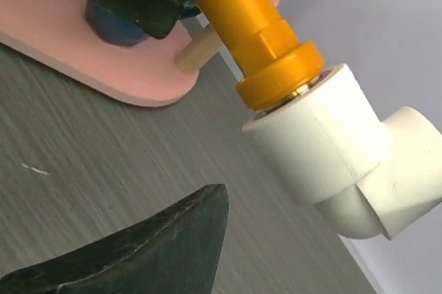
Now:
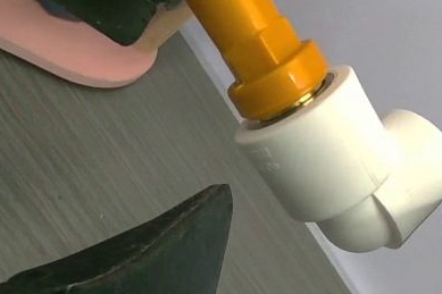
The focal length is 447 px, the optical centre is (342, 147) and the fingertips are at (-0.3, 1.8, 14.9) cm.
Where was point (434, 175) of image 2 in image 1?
[431, 167]
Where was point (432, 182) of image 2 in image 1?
[429, 173]
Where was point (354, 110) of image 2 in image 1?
[345, 101]
